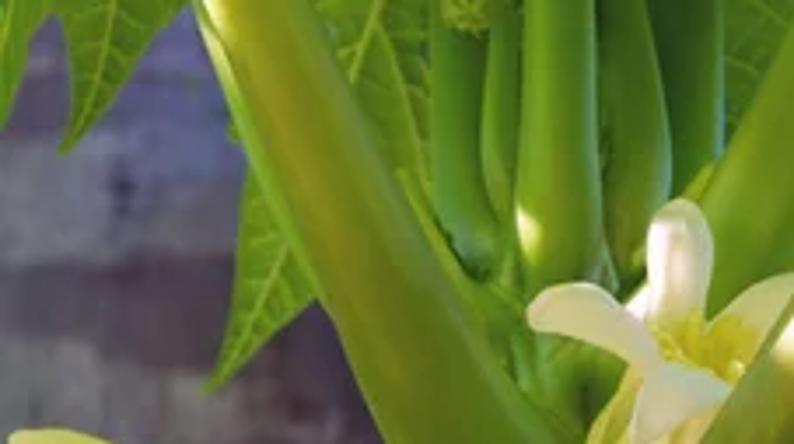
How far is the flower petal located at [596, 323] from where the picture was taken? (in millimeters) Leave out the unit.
713
